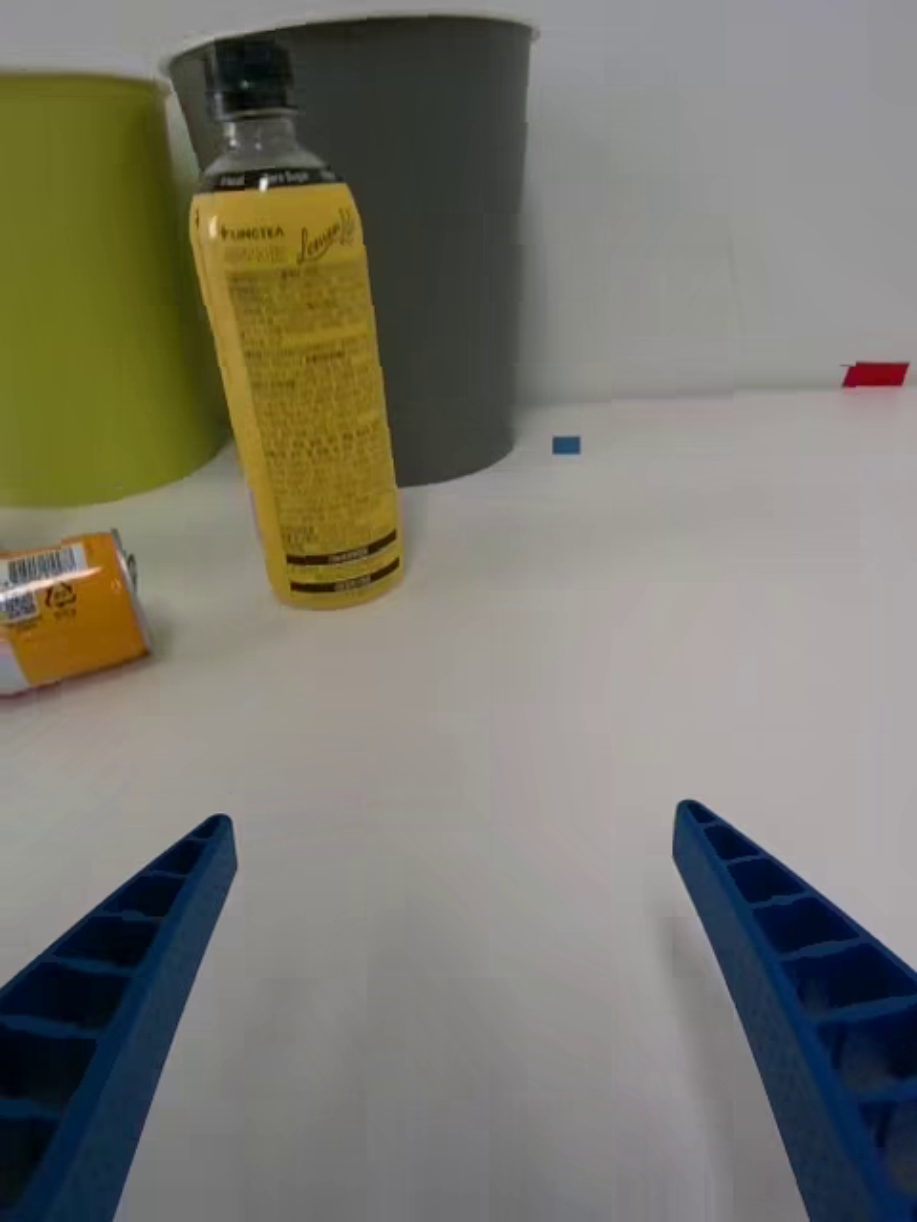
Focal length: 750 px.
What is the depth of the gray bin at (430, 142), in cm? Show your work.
Actual size: about 21.5 cm
Opposite edges: (393, 17), (511, 409)
Size in the image = sqrt((511 - 393)^2 + (409 - 17)^2) = 409 px
Depth = focal length * actual size / size in the image = 750 * 21.5 / 409 = 39.4 cm
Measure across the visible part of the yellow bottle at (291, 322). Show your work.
Actual size: about 6.0 cm
Opposite edges: (214, 336), (372, 308)
Size in the image = sqrt((372 - 214)^2 + (336 - 308)^2) = 160 px
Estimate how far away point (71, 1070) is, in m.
0.09
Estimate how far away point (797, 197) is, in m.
0.52
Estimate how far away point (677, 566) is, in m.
0.34
